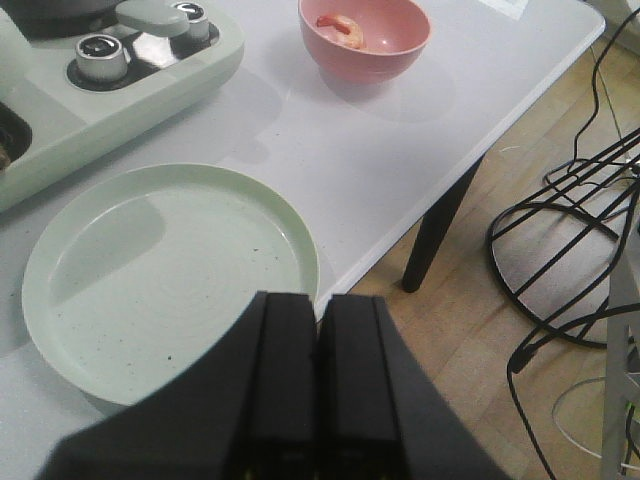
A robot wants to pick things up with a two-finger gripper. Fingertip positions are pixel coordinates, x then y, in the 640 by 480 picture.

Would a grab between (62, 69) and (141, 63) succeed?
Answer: Yes

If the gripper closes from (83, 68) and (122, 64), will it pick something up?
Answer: No

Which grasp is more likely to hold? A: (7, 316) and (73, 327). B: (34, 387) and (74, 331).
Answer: B

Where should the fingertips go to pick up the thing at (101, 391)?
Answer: [[114, 171], [147, 216]]

